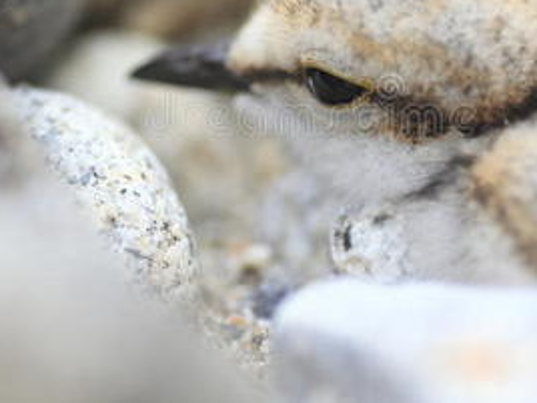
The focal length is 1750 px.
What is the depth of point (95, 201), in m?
0.147
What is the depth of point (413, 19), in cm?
14.3
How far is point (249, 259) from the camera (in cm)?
17.6
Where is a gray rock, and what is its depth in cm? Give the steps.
Position in the image: (115, 187)
Endpoints: (33, 89), (193, 291)
Size in the image = sqrt((193 - 33)^2 + (291 - 89)^2) = 258 px
Actual size ≈ 2.2 cm
Depth = focal length * actual size / size in the image = 1750 * 2.2 / 258 = 14.9 cm
